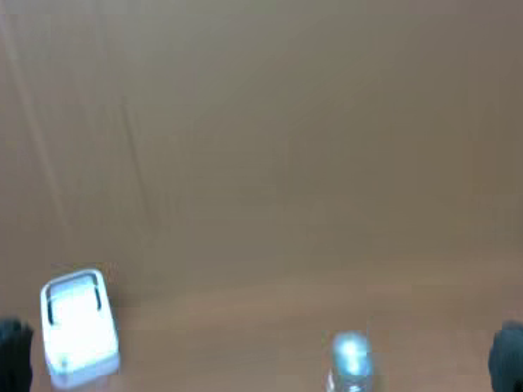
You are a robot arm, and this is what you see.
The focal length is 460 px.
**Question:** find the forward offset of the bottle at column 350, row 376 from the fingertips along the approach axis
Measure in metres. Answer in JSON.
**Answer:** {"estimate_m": 0.184}

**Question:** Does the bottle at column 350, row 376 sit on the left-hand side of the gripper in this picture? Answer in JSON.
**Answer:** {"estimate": false}

